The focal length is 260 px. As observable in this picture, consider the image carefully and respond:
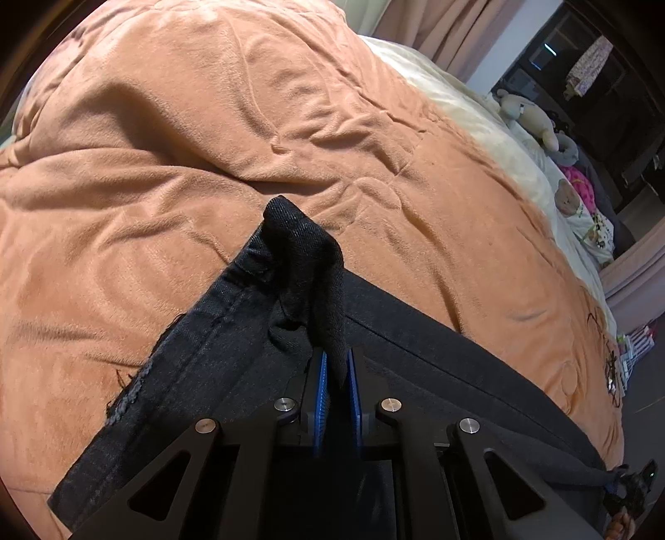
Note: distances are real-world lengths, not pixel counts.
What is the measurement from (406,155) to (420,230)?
100 millimetres

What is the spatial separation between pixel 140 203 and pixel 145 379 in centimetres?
11.6

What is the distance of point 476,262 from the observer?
22.9 centimetres

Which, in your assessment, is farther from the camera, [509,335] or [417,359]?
[509,335]

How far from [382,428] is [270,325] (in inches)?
3.19

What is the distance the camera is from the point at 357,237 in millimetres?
190

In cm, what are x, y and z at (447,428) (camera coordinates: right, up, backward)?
(3.6, -4.5, -6.6)

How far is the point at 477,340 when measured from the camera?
18.7cm

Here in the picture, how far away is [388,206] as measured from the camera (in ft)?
0.717

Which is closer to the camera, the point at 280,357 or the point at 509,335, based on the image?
the point at 280,357

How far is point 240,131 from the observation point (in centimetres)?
16.3

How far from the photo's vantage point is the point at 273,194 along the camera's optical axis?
181 mm

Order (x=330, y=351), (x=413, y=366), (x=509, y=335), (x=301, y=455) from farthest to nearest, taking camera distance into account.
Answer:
(x=509, y=335) → (x=413, y=366) → (x=330, y=351) → (x=301, y=455)

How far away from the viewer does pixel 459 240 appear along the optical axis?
0.232m

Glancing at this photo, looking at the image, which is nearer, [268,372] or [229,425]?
[229,425]

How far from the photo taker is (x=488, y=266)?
236 mm

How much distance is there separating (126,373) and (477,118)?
0.756m

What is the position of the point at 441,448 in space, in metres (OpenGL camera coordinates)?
(0.033, -0.049, -0.061)

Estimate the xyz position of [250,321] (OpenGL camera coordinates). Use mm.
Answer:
(-43, -18, -126)

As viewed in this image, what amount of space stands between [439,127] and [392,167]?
31.1 cm

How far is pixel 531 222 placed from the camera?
0.415m

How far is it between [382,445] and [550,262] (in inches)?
19.70

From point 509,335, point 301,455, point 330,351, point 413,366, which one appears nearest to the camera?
point 301,455
